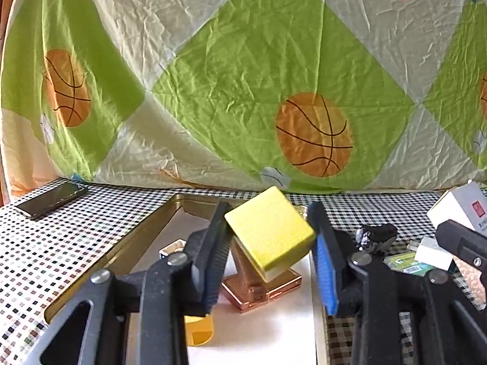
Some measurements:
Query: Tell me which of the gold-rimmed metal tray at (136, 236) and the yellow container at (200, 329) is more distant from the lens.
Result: Looks like the gold-rimmed metal tray.
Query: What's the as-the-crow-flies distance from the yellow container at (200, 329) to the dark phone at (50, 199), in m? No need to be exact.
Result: It's about 0.39 m.
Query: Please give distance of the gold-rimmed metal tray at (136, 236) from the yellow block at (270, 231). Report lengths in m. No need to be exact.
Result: roughly 0.23 m
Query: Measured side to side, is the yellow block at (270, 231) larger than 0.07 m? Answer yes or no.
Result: no
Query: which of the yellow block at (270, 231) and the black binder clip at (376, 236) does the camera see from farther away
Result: The farther one is the black binder clip.
